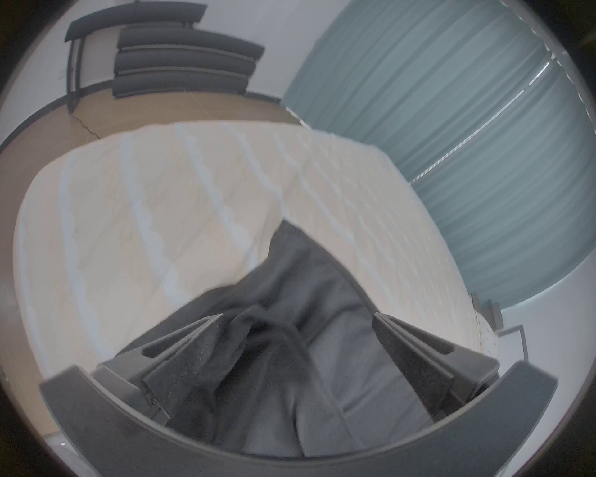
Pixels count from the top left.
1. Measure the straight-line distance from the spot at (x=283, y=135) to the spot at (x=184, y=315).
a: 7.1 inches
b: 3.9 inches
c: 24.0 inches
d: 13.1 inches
d
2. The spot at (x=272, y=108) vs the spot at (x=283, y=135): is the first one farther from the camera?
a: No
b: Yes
b
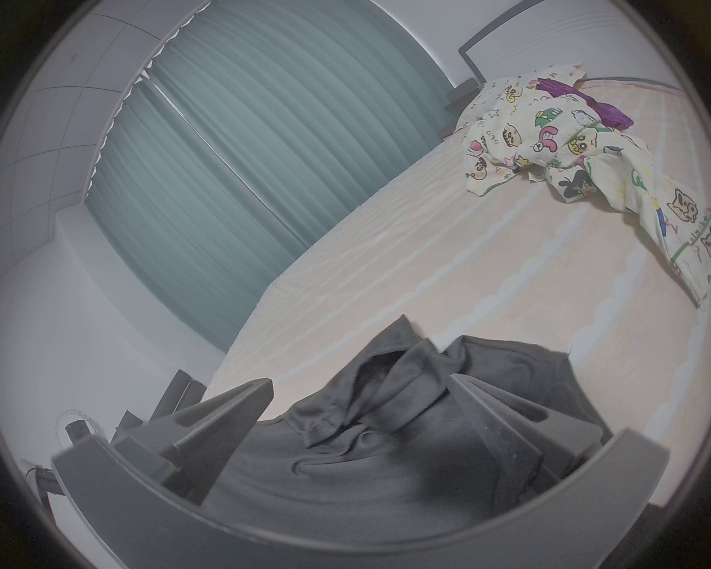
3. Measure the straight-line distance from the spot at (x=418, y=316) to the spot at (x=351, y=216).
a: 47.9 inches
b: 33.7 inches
b
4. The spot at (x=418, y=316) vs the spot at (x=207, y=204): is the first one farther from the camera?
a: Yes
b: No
b
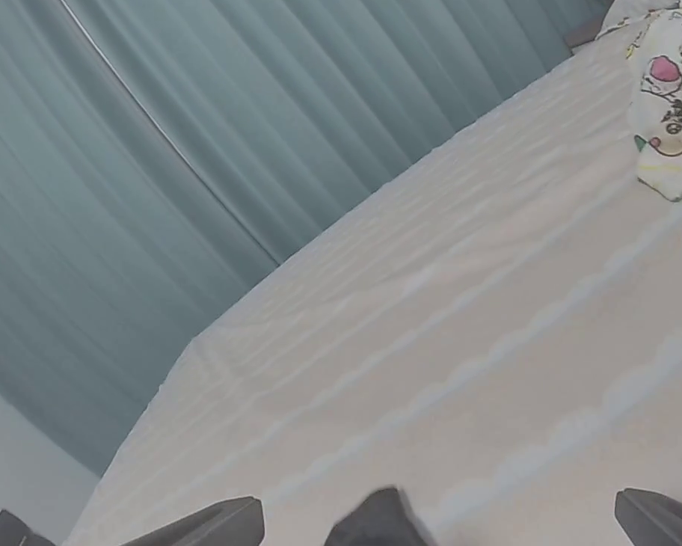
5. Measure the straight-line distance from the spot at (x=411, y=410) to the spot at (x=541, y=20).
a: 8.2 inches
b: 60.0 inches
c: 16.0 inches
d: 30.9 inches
b
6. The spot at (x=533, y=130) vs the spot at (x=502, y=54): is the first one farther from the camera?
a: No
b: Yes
a
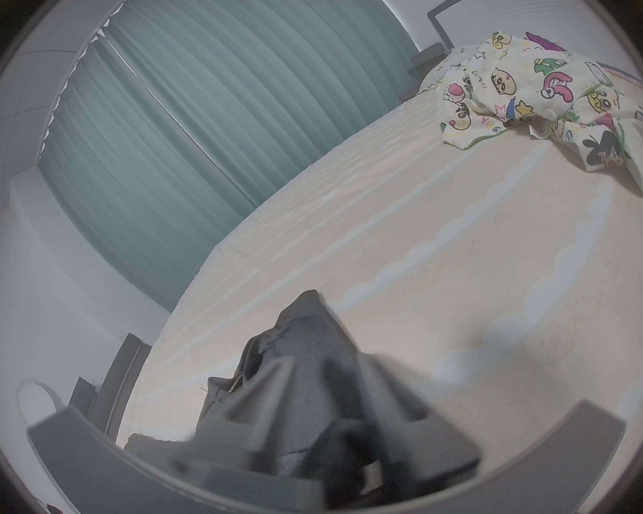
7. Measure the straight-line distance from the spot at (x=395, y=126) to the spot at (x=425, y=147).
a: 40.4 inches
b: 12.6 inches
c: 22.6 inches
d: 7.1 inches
b
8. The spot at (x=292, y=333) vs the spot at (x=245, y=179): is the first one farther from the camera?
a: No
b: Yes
a
